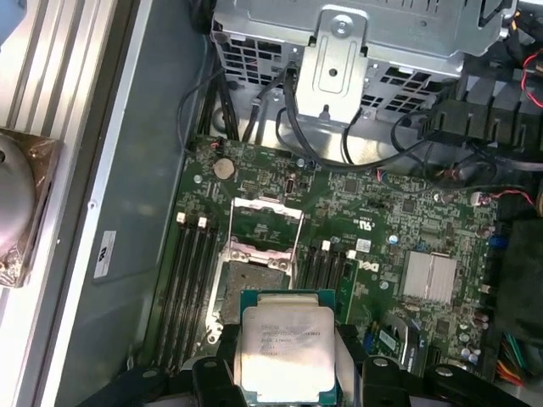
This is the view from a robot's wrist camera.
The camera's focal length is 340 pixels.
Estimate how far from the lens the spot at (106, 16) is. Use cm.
35.8 cm
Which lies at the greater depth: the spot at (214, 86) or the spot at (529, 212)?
the spot at (214, 86)
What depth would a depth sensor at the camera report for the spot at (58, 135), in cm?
35.5 cm
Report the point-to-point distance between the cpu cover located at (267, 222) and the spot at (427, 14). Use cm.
21.3 cm
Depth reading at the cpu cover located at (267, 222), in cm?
32.3 cm
